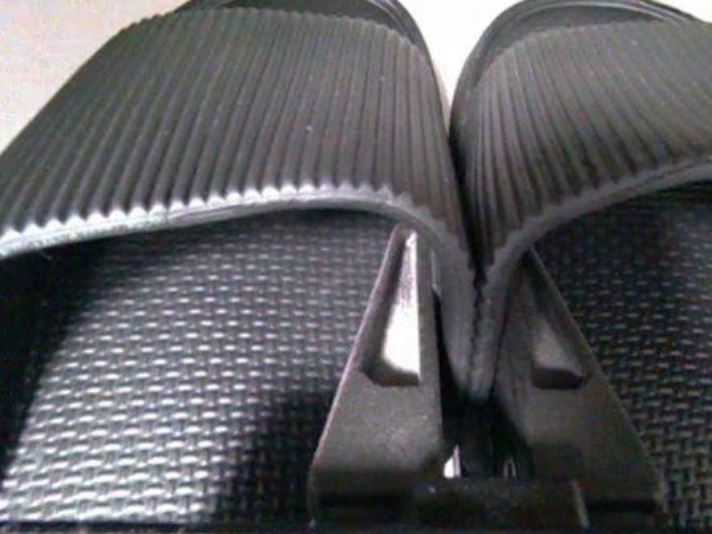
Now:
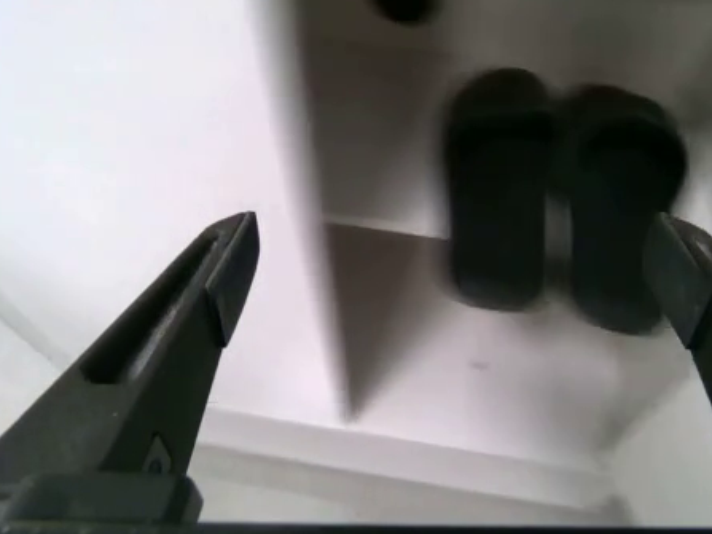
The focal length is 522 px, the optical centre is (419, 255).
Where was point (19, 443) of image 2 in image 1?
on the gripper
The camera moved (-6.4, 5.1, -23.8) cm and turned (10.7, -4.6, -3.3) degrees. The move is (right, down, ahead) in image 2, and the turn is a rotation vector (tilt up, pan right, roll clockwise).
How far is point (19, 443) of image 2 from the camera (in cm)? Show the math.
Same point in image 1: it moves with the camera, so can't triangulate
Estimated depth: about 6.4 cm
